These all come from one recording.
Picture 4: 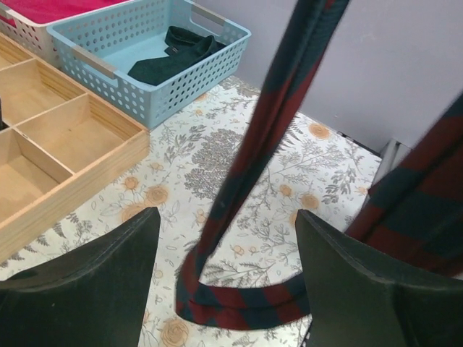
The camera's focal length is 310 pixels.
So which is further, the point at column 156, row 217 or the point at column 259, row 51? the point at column 259, row 51
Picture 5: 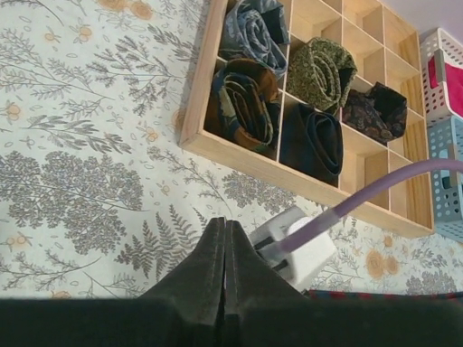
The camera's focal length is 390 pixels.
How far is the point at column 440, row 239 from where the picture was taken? 72.2 cm
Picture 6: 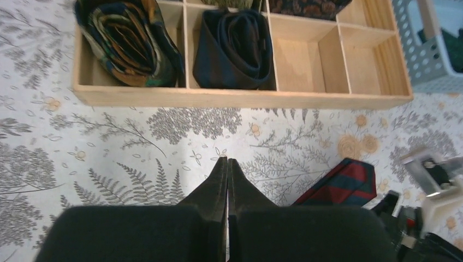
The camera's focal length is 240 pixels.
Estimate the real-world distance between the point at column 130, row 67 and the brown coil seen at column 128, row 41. 3.9 cm
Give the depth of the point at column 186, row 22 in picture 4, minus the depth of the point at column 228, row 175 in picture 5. 15.3 cm
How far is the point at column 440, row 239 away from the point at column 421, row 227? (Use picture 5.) 14.5 cm
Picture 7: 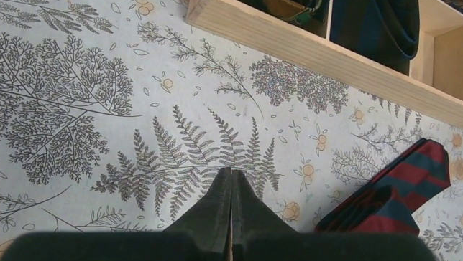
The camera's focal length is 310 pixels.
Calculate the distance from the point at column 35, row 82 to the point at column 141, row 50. 7.8 cm
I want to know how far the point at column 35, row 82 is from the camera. 21.6 cm
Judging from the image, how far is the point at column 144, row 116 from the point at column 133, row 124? 1.0 cm
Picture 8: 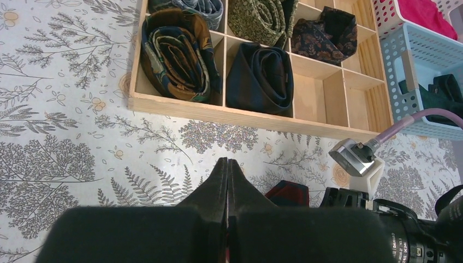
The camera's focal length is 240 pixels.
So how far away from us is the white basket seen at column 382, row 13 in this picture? 48.9 cm
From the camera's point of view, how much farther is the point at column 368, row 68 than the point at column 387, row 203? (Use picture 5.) 13.0 cm
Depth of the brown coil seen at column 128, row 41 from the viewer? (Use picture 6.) 25.8 cm
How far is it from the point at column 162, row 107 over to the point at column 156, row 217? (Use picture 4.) 35.8 cm
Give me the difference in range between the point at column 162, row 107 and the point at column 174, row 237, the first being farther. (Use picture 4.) 9.8 cm
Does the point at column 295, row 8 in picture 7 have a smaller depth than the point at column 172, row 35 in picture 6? yes
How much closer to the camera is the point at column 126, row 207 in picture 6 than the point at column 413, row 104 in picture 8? 38.8 cm
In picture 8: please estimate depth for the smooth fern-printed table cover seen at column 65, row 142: 26.7 cm
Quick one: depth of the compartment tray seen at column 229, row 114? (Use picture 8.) 30.7 cm
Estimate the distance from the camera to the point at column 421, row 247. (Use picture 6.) 18.6 cm
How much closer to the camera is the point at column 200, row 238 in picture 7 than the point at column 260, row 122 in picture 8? 27.0 cm
